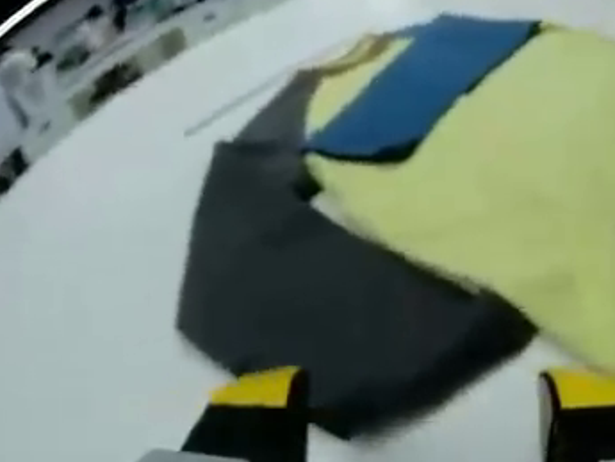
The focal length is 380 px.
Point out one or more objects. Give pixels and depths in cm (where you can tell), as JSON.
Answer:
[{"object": "soft yellow garment", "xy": [585, 179], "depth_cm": 16.7}, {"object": "smooth white table", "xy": [66, 348]}, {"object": "grey sleeve", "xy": [307, 286], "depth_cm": 18.6}, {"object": "blue sleeve", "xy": [423, 90], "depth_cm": 28.8}]

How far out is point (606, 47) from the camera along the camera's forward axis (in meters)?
0.261

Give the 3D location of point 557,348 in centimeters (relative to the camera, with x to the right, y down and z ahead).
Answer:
(9.4, 4.9, 12.0)

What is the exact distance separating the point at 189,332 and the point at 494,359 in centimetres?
15.3

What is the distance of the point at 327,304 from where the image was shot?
0.175 meters

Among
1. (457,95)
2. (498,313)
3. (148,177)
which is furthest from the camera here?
(148,177)

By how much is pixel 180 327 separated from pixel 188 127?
0.987 feet

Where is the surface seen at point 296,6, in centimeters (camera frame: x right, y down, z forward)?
(-6.1, -55.3, 83.8)

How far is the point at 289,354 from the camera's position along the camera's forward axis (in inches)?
6.45

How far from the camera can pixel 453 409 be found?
12.4 cm

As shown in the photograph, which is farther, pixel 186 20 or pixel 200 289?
pixel 186 20

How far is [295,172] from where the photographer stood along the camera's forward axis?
26.3 centimetres

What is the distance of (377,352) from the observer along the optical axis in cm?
14.9

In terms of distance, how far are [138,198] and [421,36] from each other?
36.1 cm

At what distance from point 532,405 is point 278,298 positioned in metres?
0.125

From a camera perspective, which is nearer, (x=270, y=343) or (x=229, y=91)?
(x=270, y=343)

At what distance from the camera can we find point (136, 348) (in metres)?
0.213

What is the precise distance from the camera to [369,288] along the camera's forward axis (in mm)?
172
